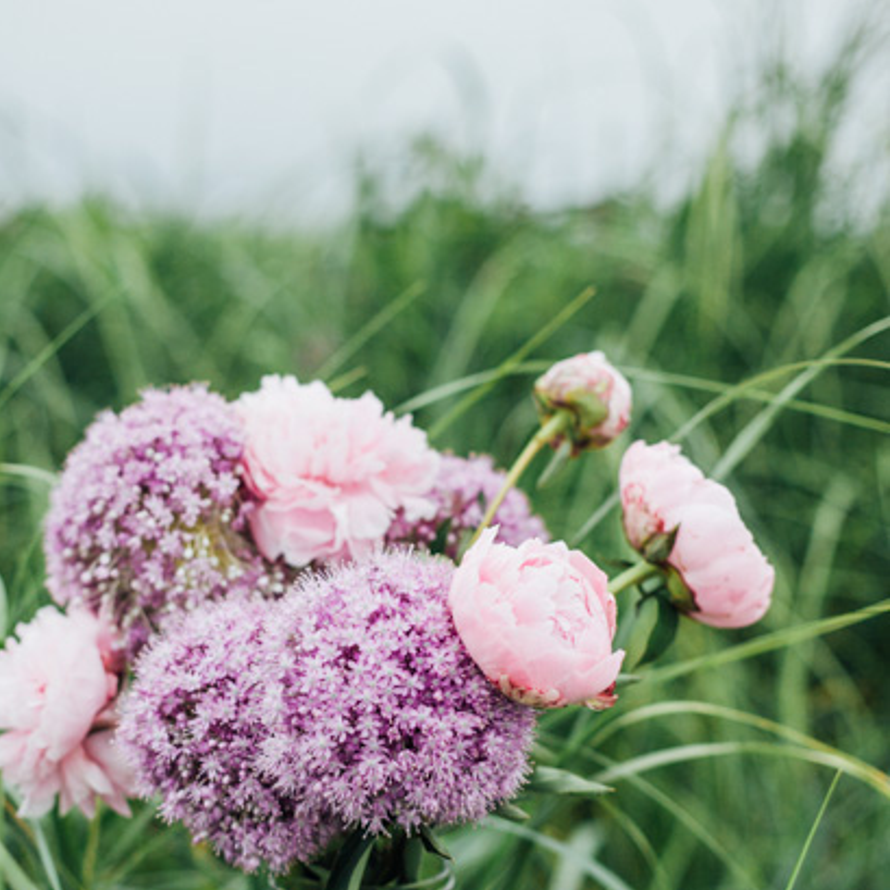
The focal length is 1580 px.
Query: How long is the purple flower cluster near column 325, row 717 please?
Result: 146 mm
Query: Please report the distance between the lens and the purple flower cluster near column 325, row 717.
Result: 549 mm
